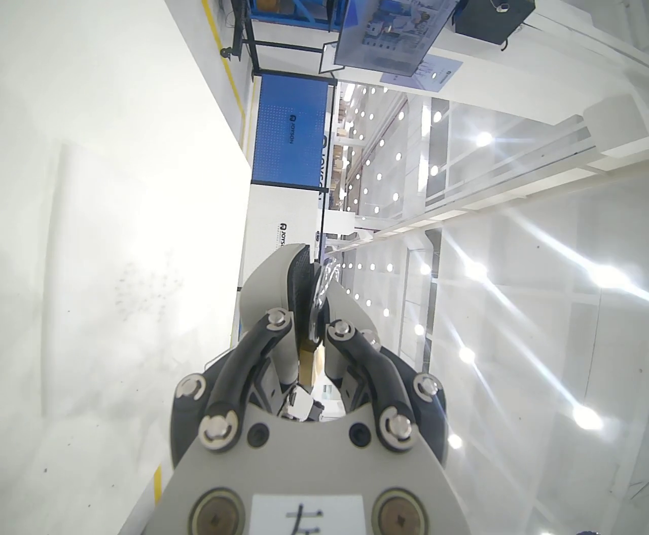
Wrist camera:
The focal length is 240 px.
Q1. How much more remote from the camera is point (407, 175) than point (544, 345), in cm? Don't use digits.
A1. Two hundred eighteen centimetres.

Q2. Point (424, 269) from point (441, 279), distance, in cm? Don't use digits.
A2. Fifty-nine centimetres.

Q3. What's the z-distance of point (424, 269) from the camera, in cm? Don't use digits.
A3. Six hundred seventy-five centimetres.

